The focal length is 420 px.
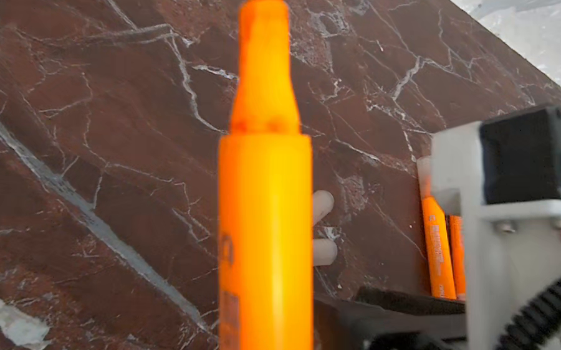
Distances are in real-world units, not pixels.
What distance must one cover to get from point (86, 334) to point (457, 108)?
38.1 cm

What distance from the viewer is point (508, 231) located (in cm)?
14.5

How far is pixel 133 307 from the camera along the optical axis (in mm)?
204

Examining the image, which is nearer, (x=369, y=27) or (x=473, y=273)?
(x=473, y=273)

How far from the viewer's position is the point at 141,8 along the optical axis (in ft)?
0.911

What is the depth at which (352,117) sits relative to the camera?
34.1 cm

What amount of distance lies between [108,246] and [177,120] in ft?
0.275

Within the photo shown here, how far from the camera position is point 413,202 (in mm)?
336

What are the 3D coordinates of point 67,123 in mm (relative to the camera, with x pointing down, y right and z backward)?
(-26, -115, -222)

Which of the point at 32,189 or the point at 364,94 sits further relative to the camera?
the point at 364,94

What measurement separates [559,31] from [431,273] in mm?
444

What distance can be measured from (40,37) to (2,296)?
5.31 inches

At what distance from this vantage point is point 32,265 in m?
0.189

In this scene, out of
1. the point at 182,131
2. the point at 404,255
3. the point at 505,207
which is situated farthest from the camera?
the point at 404,255

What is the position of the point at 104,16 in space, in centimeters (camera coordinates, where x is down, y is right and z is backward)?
(-9.4, -11.2, -26.1)

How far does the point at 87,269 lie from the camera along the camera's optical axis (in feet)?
0.655

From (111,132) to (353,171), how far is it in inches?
6.81

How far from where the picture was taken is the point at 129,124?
0.241 metres

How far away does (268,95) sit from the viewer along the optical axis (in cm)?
6.4

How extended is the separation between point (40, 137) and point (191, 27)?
128mm

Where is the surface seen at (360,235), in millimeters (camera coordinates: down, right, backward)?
(39, 55, -296)

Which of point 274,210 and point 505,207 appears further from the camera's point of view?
point 505,207

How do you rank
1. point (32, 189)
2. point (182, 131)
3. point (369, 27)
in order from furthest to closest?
point (369, 27), point (182, 131), point (32, 189)
